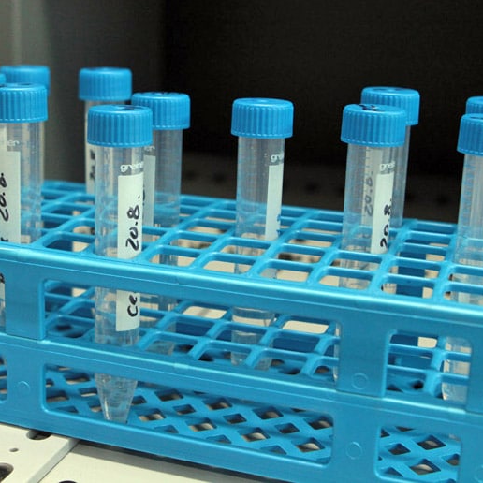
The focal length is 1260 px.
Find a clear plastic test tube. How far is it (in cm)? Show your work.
Position in the image: (119, 234)
Edge pixels: (116, 419), (119, 105)
Span in the image = sqrt((119 - 116)^2 + (419 - 105)^2) = 314 px
Physical span ≈ 11.1 cm
Depth = focal length * physical span / span in the image = 1260 * 11.1 / 314 = 44.5 cm
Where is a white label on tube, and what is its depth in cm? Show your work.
Position in the image: (129, 245)
Edge pixels: (125, 329), (131, 174)
Span in the image = sqrt((131 - 125)^2 + (329 - 174)^2) = 155 px
Physical span ≈ 5.5 cm
Depth = focal length * physical span / span in the image = 1260 * 5.5 / 155 = 44.7 cm
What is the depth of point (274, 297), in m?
0.41
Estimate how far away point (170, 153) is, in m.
0.50
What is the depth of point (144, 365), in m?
0.43
